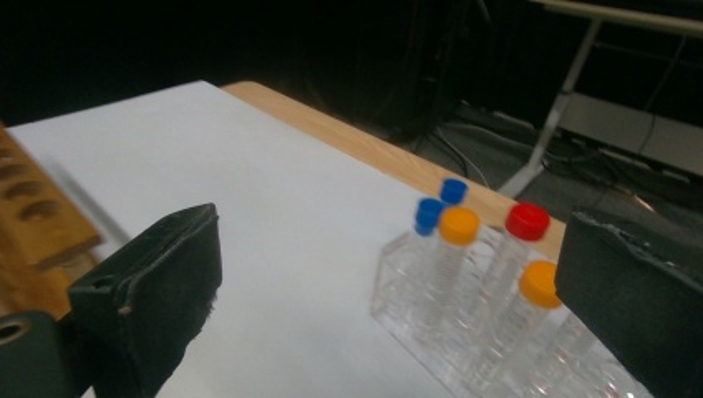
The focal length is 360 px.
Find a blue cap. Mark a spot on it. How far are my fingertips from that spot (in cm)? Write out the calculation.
Where the fingertips would meet: at (379, 219), depth: about 11.2 cm
Blue cap: at (430, 206), depth: about 20.9 cm
Forward = object depth - fingertip depth = 20.9 - 11.2 = 9.7 cm
Right of the fingertips: about 3.7 cm
Down from the fingertips: about -0.2 cm
Straight-line distance = sqrt(forward^2 + right^2 + down^2) = sqrt(9.7^2 + 3.7^2 + (-0.2)^2) = 10.4 cm
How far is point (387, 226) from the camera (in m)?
0.365
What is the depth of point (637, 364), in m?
0.067
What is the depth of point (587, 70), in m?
1.549
